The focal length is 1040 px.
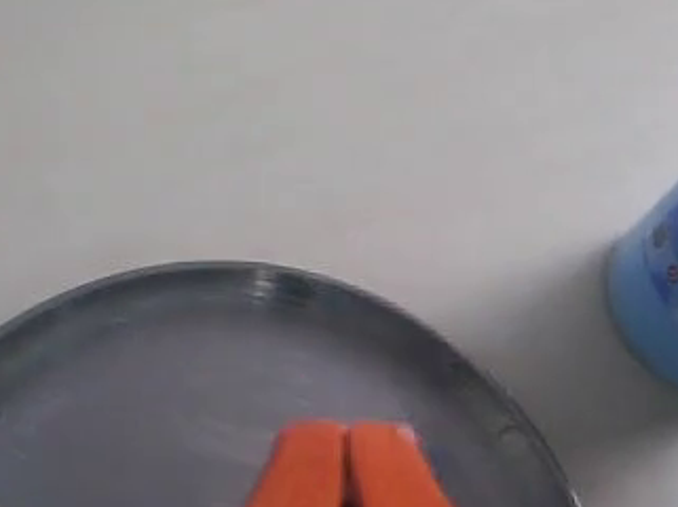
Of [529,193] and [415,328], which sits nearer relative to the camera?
[415,328]

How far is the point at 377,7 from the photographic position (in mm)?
500

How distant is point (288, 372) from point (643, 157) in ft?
0.690

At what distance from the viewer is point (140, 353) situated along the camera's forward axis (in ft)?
1.244

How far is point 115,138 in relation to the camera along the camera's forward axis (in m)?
0.434

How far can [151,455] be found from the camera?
1.196 feet

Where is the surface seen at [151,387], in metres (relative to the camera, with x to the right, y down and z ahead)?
(-0.067, 0.048, 0.375)

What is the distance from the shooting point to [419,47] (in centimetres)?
49.3

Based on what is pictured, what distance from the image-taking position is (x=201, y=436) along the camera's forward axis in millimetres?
371

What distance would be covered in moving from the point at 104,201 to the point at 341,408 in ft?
0.418

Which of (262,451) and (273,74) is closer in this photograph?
(262,451)

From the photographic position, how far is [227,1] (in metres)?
0.482

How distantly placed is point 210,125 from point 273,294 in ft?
0.301

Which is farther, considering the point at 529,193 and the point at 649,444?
the point at 529,193

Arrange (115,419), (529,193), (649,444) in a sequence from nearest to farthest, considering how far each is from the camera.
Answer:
(115,419), (649,444), (529,193)

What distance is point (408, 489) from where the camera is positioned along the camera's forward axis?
0.101 m

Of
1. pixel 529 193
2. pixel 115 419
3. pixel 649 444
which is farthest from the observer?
pixel 529 193

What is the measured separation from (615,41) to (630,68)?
0.017m

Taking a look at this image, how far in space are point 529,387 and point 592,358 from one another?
0.033 m

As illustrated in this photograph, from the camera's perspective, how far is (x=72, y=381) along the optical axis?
1.212ft

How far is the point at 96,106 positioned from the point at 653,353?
0.248m

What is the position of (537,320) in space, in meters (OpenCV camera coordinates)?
(0.082, 0.027, 0.430)

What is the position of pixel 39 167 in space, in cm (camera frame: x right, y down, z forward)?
(-12.1, -3.4, 41.9)
